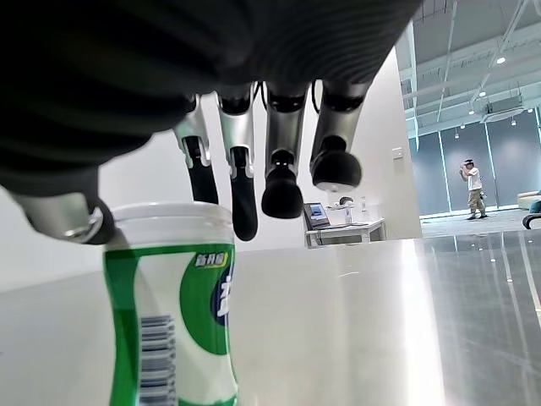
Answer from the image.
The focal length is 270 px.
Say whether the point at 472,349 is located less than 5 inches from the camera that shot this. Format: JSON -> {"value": false}
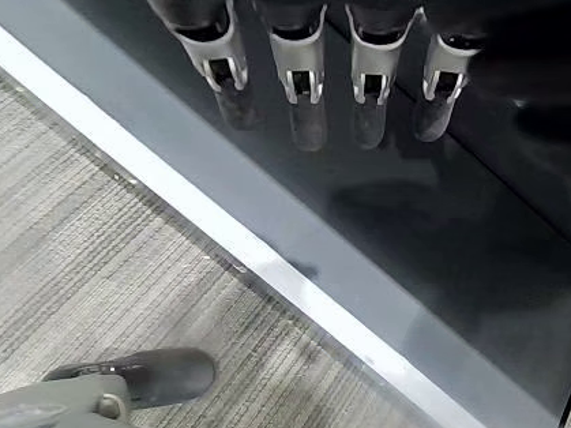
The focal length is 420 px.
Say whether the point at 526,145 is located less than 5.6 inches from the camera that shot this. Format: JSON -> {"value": true}
